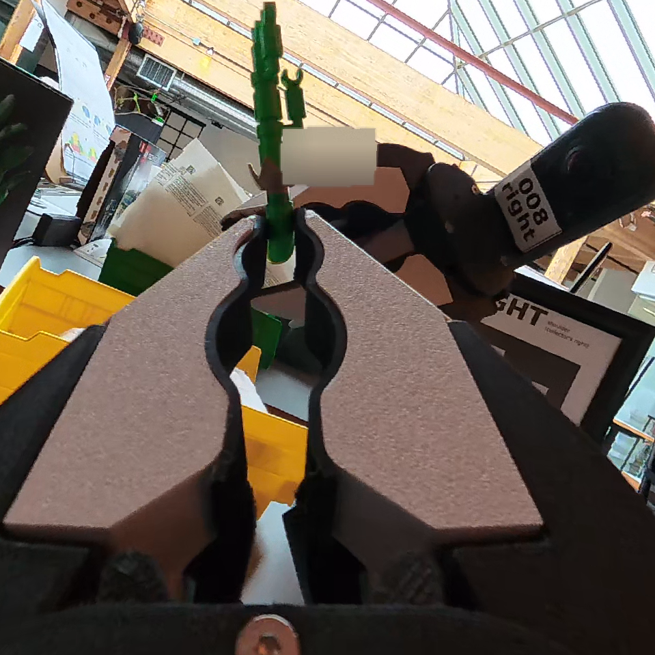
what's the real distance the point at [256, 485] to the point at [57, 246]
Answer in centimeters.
73.3
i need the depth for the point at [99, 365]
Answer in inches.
3.4
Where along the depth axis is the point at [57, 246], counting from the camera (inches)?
39.2
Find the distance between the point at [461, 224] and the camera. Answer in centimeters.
27.2
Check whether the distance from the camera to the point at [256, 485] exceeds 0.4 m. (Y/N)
Y
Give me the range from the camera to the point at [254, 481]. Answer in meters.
0.496
